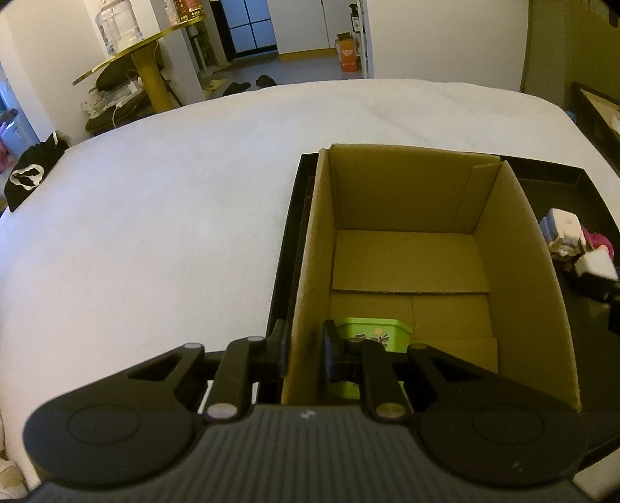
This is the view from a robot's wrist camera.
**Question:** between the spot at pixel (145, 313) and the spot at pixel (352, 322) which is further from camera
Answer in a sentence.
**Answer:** When the spot at pixel (145, 313) and the spot at pixel (352, 322) are compared by camera distance, the farther is the spot at pixel (145, 313).

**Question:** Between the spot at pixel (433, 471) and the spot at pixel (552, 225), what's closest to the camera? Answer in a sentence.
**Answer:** Looking at the spot at pixel (433, 471) and the spot at pixel (552, 225), what sits nearer the lens is the spot at pixel (433, 471).

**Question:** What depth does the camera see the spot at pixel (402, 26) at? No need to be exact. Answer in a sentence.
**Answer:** Seen from the camera, the spot at pixel (402, 26) lies at a depth of 1022 mm.

